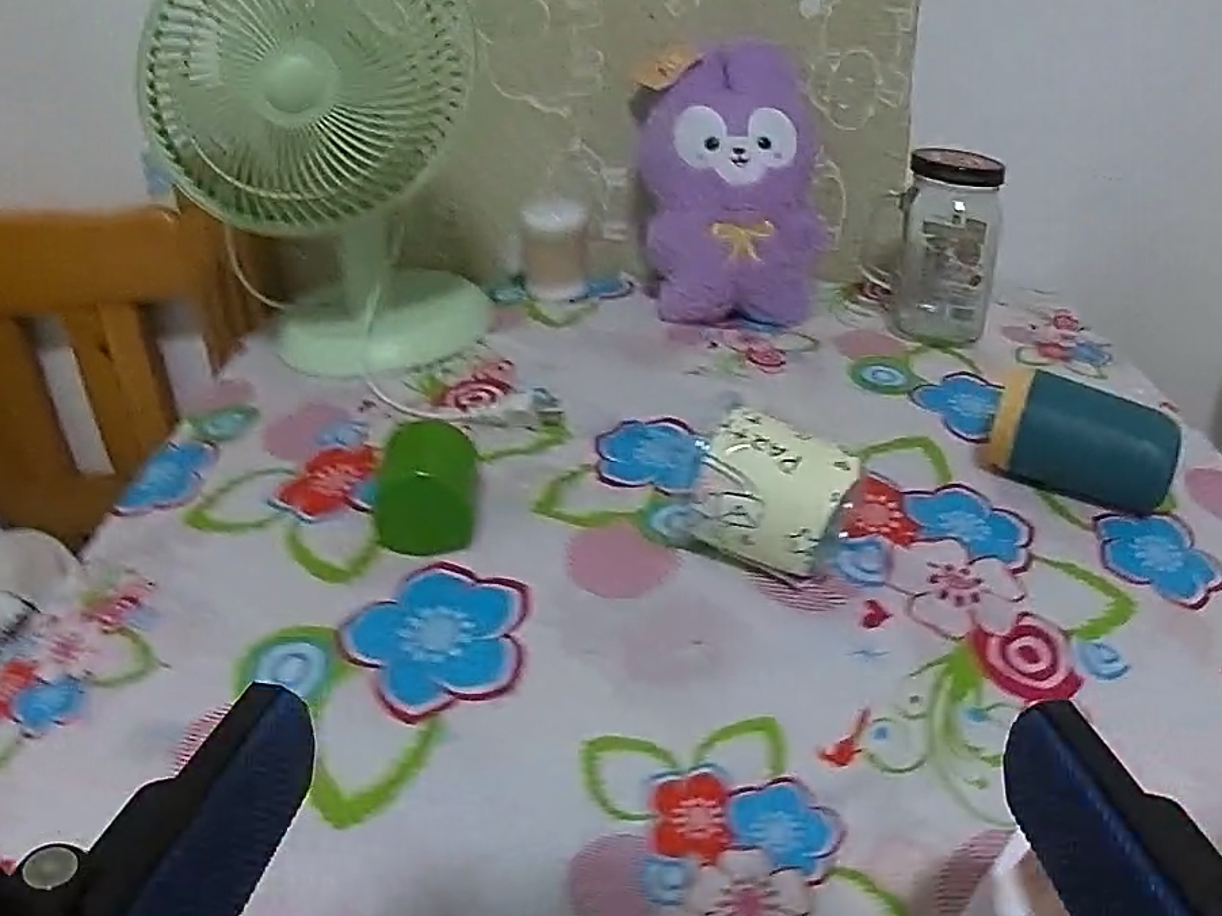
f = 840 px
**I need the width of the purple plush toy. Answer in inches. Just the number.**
4.9

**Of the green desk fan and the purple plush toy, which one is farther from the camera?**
purple plush toy

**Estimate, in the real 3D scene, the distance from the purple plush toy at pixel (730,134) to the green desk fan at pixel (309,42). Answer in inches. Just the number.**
12.4

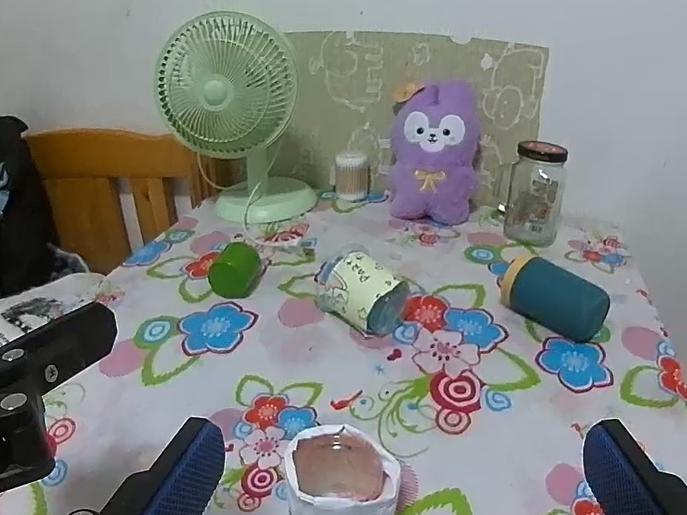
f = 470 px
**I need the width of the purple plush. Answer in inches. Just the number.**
4.9

